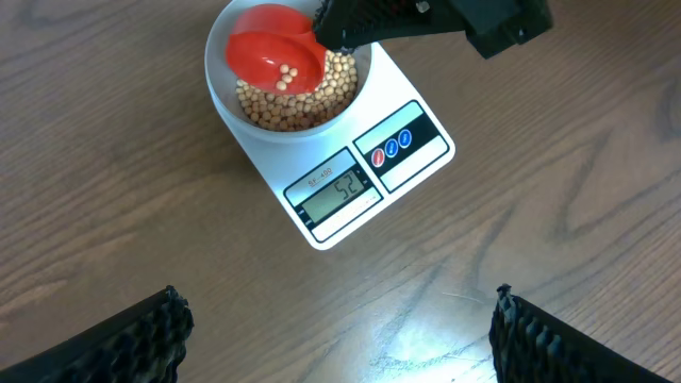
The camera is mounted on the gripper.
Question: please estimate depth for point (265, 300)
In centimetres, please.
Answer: 29.8 centimetres

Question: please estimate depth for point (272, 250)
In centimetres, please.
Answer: 30.5 centimetres

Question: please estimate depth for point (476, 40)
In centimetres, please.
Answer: 14.3 centimetres

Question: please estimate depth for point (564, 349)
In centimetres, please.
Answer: 7.3 centimetres

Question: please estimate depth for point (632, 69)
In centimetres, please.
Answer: 32.6 centimetres

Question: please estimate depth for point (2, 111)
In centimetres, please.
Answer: 32.7 centimetres

